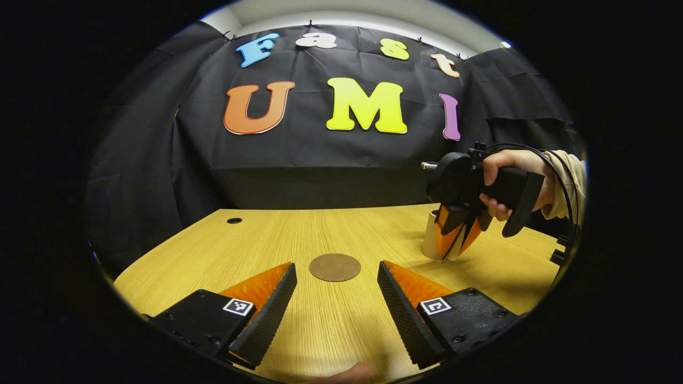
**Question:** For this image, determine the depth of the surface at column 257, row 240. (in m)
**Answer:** 0.349 m

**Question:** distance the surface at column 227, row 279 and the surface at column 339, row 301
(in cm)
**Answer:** 17.8 cm

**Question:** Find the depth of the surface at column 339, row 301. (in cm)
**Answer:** 18.8 cm

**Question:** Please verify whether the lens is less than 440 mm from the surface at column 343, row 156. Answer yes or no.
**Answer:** No

